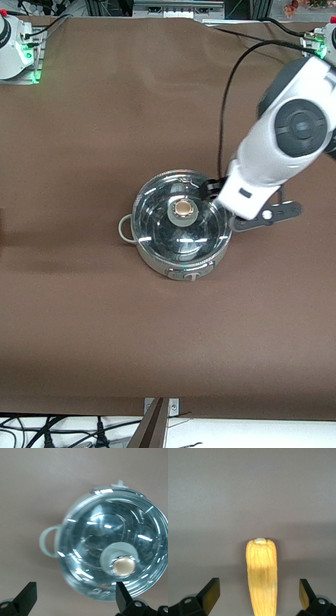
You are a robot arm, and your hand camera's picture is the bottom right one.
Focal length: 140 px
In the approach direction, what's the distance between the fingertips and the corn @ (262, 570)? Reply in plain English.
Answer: The corn @ (262, 570) lies ahead of the gripper tips, along the gripper axis, by 4.7cm.
